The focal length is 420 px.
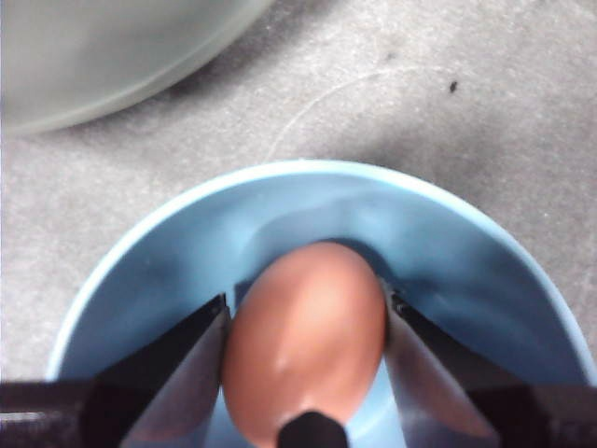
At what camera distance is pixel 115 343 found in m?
0.104

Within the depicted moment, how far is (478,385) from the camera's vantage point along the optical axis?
80mm

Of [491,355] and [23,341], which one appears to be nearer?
[491,355]

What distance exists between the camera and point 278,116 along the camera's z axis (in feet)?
0.493

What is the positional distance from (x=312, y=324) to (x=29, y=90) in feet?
0.291

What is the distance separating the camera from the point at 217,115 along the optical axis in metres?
0.152

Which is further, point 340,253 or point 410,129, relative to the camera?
point 410,129

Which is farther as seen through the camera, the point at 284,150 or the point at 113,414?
the point at 284,150

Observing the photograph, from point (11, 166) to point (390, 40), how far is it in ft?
0.479

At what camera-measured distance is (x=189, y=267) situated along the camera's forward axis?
11.3 centimetres

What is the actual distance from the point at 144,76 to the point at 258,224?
0.052 meters

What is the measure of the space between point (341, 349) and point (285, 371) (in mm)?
15

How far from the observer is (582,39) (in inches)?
5.76

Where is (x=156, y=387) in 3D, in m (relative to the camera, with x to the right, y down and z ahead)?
(-0.028, 0.031, 0.079)

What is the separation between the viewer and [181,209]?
3.64 inches

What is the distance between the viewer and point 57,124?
0.408ft

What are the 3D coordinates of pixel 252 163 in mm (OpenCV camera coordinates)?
(-19, -21, 150)
